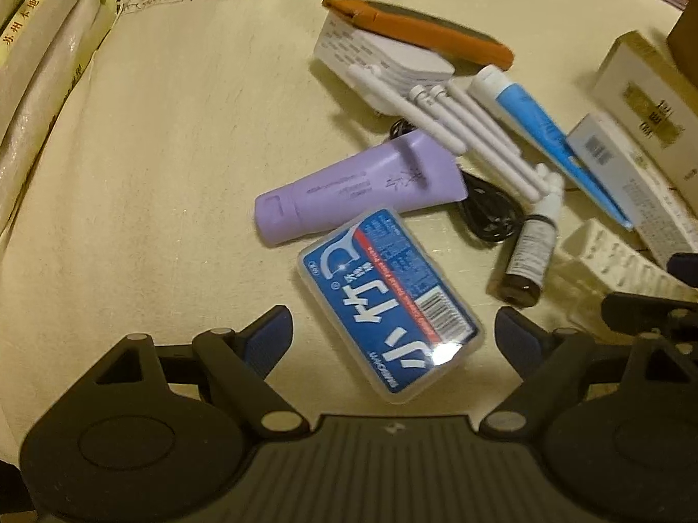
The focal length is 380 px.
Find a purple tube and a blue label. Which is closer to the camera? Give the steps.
Purple tube: at (406, 173), depth ≈ 20.3 cm
Blue label: at (400, 315), depth ≈ 16.5 cm
Compare the depths: 16.5 < 20.3
Closer to the camera: blue label
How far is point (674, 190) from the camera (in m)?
0.242
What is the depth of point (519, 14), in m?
0.313
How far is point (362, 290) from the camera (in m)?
0.169
